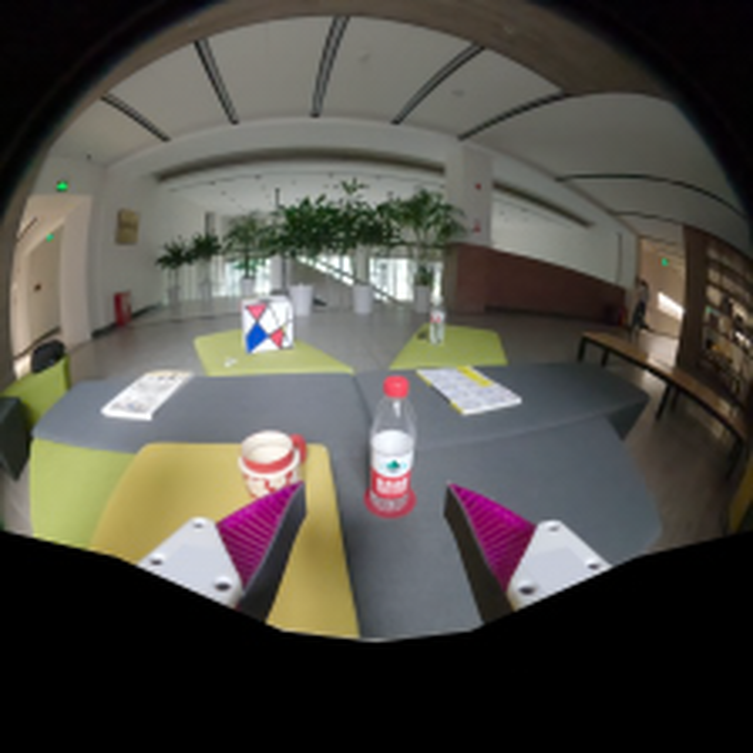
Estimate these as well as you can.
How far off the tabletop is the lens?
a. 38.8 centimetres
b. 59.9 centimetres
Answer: a
